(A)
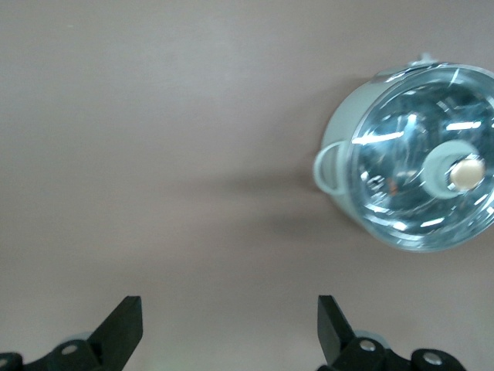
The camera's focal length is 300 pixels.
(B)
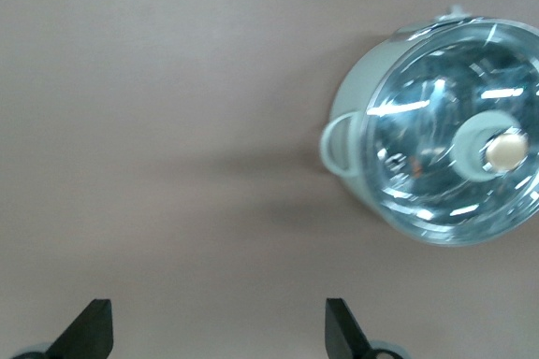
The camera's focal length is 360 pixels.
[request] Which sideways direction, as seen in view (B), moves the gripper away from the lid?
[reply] Left.
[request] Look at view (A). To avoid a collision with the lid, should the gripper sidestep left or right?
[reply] Left.
